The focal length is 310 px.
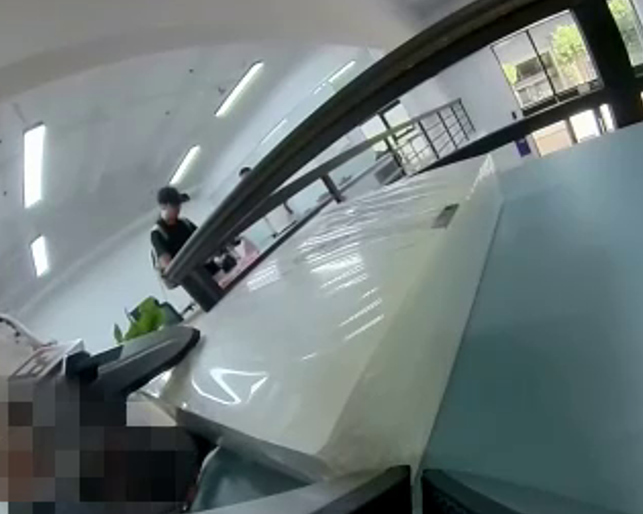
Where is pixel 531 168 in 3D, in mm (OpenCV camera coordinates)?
(278, -136, 361)

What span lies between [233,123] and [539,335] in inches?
245.63

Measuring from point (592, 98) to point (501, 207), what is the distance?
0.391 metres

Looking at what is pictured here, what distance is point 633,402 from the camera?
65mm

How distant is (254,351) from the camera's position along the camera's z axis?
0.170 meters

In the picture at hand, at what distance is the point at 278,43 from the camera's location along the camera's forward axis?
10.767 feet

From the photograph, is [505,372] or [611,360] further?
[505,372]

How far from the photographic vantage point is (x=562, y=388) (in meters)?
0.093

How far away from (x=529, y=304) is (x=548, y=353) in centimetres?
4.4

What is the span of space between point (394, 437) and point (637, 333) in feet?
0.396

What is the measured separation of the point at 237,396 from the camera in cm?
14.7

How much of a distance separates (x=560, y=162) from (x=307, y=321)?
1.246 ft

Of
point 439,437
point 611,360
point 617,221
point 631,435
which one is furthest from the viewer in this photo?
point 617,221

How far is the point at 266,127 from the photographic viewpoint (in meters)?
5.689

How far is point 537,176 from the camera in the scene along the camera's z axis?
1.053 ft

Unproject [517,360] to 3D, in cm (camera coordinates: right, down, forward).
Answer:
(9.4, 4.9, 12.3)

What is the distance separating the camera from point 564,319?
12.3cm

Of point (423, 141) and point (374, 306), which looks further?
point (423, 141)

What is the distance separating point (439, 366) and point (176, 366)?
18.9cm

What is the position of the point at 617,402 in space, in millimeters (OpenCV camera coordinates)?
(106, 51, 70)

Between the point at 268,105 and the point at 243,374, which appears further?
the point at 268,105

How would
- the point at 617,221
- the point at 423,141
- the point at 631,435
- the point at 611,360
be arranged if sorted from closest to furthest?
the point at 631,435 → the point at 611,360 → the point at 617,221 → the point at 423,141

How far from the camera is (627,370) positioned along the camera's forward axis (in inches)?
3.01
